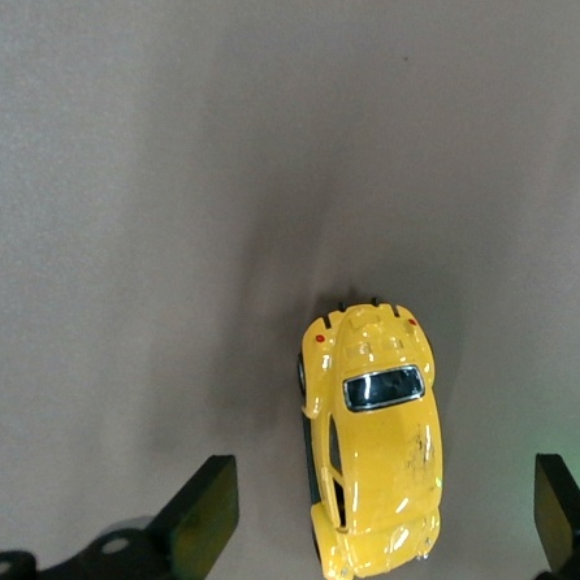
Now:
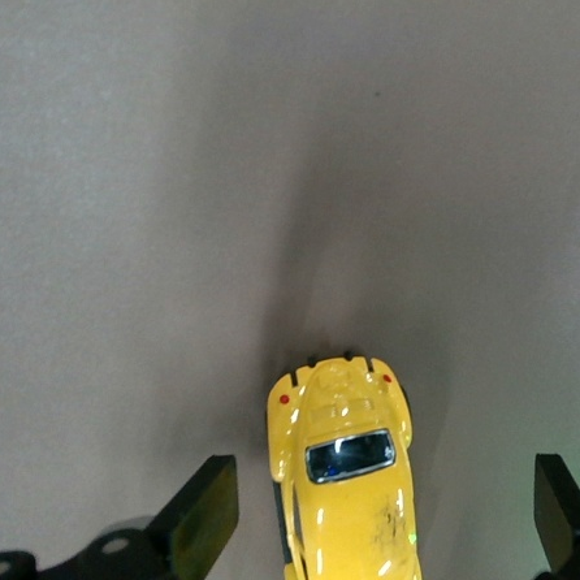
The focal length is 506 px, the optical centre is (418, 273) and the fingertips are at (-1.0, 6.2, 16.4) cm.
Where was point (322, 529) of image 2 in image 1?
[360, 453]
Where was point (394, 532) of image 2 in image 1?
[425, 459]
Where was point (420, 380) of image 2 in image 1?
[437, 331]
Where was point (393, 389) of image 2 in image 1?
[418, 333]
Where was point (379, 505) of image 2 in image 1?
[411, 432]
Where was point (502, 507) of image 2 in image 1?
[508, 456]
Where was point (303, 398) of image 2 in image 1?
[337, 338]
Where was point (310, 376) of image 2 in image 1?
[342, 319]
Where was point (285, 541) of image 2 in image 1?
[314, 481]
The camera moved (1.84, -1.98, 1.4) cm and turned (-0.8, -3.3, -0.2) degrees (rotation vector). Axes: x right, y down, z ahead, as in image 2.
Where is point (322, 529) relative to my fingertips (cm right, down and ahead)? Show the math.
Same point in image 1: (360, 453)
Lens distortion: small
Corrected for the turn = (360, 453) rotated by (0.8, 3.3, 0.2) degrees = (389, 444)
Parallax in y = 444 - 529 = -85 px
Pixels from centre = 444 - 273 = 171 px
Depth = (focal length * move down - pixels from centre * move ahead) / parallax = (506 * (-1.98) - 171 * 1.4) / (-85) = (-1001.88 - 239.4) / (-85) = -1241.28 / (-85) = 14.6 cm
Right of the camera = (x - centre x) * depth / focal length = (322 - 418) * 14.6 / 506 = -2.8 cm
Down from the camera = (y - centre y) * depth / focal length = (529 - 273) * 14.6 / 506 = 7.4 cm
Offset = (right, down, depth) - fingertips = (-2.8, 7.4, 14.6) - (-1.0, 6.2, 16.4) = (-1.8, 1.2, -1.8) cm
If I closed now, would that point be between the fingertips? maybe
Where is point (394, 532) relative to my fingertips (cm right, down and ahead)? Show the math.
Same point in image 1: (425, 459)
Lens distortion: small
Corrected for the turn = (425, 459) rotated by (0.8, 3.3, 0.2) degrees = (453, 452)
Parallax in y = 452 - 532 = -80 px
Pixels from centre = 452 - 273 = 179 px
Depth = (focal length * move down - pixels from centre * move ahead) / parallax = (506 * (-1.98) - 179 * 1.4) / (-80) = (-1001.88 - 250.6) / (-80) = -1252.48 / (-80) = 15.7 cm
Right of the camera = (x - centre x) * depth / focal length = (394 - 418) * 15.7 / 506 = -0.7 cm
Down from the camera = (y - centre y) * depth / focal length = (532 - 273) * 15.7 / 506 = 8.0 cm
Offset = (right, down, depth) - fingertips = (-0.7, 8.0, 15.7) - (-1.0, 6.2, 16.4) = (0.3, 1.8, -0.7) cm
If I closed now, would that point be between the fingertips? maybe
